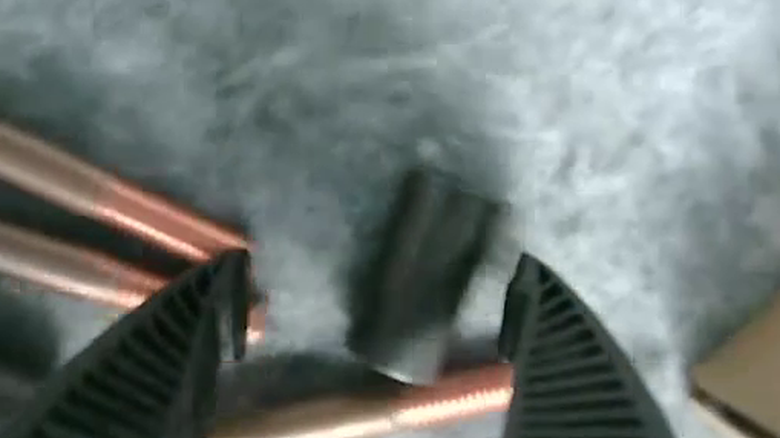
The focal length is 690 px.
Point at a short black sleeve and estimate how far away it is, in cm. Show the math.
Location: (420, 265)
Opposite edges: (376, 370), (459, 180)
Size in pixels = √((459 - 376)² + (370 - 180)²) = 207 px
Physical size ≈ 3.3 cm
Distance = focal length · physical size / size in pixels = 690 · 3.3 / 207 = 11.0 cm
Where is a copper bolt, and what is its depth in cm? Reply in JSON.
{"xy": [351, 426], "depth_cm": 11.4}
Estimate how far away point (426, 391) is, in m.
0.116
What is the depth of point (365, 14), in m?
0.115
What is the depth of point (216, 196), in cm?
11.6
